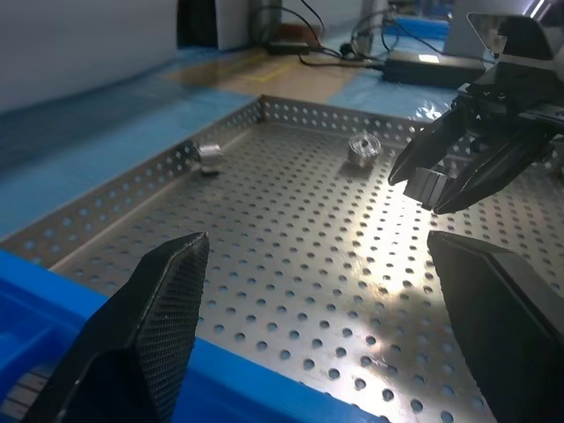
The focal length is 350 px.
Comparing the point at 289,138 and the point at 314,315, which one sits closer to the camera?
the point at 314,315

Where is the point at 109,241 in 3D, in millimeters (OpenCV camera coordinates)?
(-136, 22, 274)

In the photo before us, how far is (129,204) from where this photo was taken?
0.303 meters

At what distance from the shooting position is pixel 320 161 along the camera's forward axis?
410mm

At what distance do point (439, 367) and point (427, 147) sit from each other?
168 mm

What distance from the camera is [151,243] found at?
10.81 inches

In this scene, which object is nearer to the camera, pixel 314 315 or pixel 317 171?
pixel 314 315

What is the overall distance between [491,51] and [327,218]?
0.565ft

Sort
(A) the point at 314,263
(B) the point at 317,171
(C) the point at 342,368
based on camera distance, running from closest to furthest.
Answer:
(C) the point at 342,368 < (A) the point at 314,263 < (B) the point at 317,171

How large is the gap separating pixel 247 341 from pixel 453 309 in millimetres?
138

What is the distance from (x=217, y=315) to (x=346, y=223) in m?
0.142

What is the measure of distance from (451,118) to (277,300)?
19.5cm

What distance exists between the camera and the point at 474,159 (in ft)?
0.725

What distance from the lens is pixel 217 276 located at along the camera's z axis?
24.6 cm

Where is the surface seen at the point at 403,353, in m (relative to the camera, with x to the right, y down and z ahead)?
(0.069, 0.079, 0.194)

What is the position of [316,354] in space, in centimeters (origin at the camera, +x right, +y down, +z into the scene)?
(2.0, 8.0, 19.5)

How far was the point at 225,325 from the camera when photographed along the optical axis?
0.689 ft

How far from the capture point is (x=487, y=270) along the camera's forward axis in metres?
0.076

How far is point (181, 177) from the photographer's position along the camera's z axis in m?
0.360

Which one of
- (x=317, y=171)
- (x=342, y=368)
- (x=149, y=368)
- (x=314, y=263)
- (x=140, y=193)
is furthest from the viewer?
(x=317, y=171)

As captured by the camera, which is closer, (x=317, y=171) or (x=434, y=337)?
(x=434, y=337)

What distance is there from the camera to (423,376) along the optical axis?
0.182 meters

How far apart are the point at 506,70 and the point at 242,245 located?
0.736 feet
